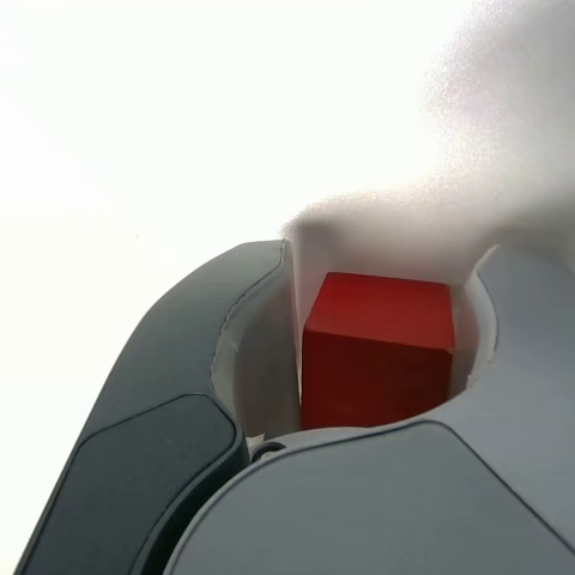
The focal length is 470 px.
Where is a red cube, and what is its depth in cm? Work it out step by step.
Pixel: (379, 336)
Edges: (303, 350), (452, 350)
Span in the image = 452 − 303 = 149 px
Actual span ≈ 3.8 cm
Distance = focal length × actual span ÷ span in the image = 470 × 3.8 ÷ 149 = 12.0 cm
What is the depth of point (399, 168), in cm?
13.8
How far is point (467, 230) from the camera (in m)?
0.142
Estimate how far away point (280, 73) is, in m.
0.135
